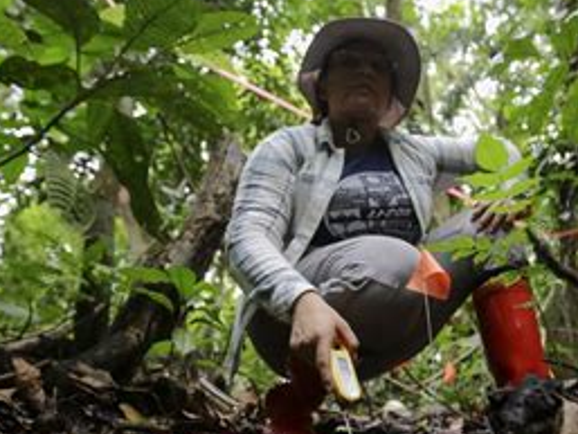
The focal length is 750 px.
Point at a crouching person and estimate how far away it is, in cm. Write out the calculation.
Location: (360, 230)
Edges: (347, 19), (369, 374)
Apparent span = sqrt((369 - 347)^2 + (374 - 19)^2) = 356 px
Real span: about 87.0 cm
Distance = focal length * real span / apparent span = 750 * 87.0 / 356 = 183.3 cm
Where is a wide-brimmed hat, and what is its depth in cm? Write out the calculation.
Location: (376, 34)
Edges: (306, 52), (419, 68)
Apparent span = sqrt((419 - 306)^2 + (68 - 52)^2) = 114 px
Real span: about 30.0 cm
Distance = focal length * real span / apparent span = 750 * 30.0 / 114 = 197.4 cm
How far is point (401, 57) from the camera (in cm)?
201.8
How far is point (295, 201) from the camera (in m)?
1.863
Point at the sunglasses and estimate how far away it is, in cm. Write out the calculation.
Location: (360, 61)
Edges: (329, 57), (392, 64)
Apparent span = sqrt((392 - 329)^2 + (64 - 57)^2) = 63 px
Real span: about 16.4 cm
Distance = focal length * real span / apparent span = 750 * 16.4 / 63 = 195.2 cm
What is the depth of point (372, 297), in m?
1.696
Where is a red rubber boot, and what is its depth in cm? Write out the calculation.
Location: (511, 331)
Edges: (498, 282), (522, 378)
Apparent span = sqrt((522 - 498)^2 + (378 - 282)^2) = 99 px
Real span: about 22.9 cm
Distance = focal length * real span / apparent span = 750 * 22.9 / 99 = 173.5 cm
